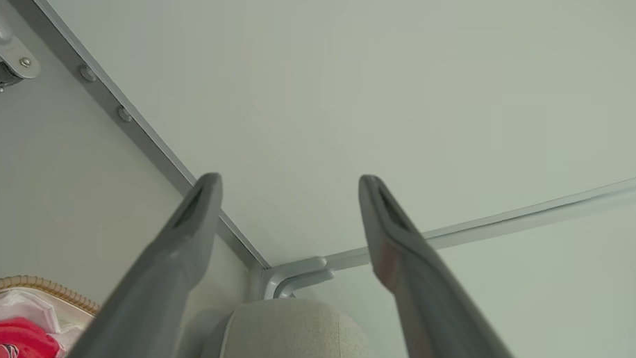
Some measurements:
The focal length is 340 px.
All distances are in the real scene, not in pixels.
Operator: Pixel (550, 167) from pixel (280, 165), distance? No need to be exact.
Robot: Close to 55 cm.
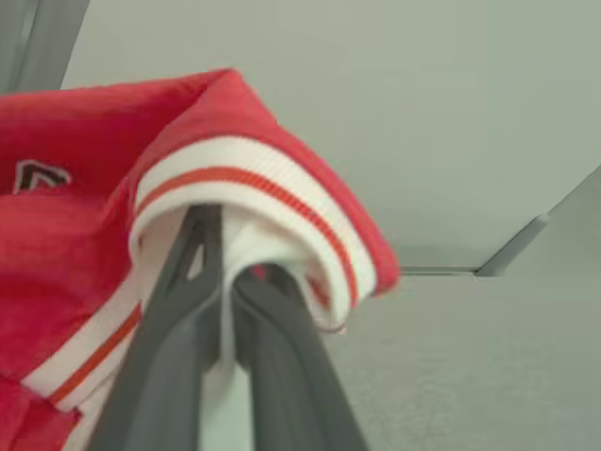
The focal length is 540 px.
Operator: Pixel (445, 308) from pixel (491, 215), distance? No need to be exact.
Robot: Close to 61 cm.
